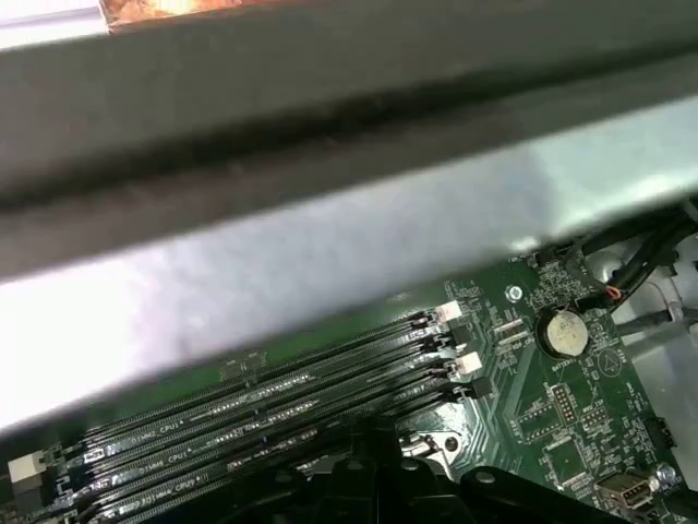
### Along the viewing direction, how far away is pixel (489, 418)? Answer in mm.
About 179 mm.

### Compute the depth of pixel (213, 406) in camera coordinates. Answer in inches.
About 6.2 in.

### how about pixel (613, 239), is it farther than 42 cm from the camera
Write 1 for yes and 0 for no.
0

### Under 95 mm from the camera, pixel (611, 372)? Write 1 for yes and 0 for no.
0

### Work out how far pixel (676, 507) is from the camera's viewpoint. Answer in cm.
About 18.3 cm.

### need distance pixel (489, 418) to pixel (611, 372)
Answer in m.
About 0.065 m.

